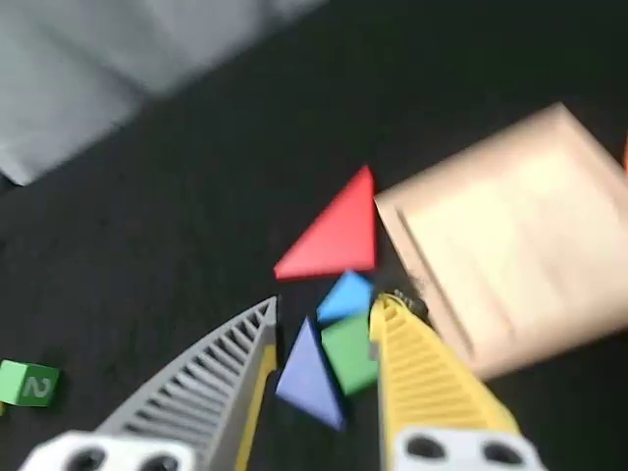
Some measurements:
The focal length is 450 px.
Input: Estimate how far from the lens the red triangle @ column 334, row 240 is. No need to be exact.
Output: Approximately 29 cm.
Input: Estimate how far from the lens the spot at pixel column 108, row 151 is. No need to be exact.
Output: Approximately 41 cm.
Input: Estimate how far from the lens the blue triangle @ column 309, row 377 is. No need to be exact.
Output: Approximately 26 cm.
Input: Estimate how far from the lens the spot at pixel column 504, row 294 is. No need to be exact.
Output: Approximately 23 cm.
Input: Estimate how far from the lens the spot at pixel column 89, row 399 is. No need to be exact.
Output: Approximately 34 cm.
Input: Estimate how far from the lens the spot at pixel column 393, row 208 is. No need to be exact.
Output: Approximately 28 cm.
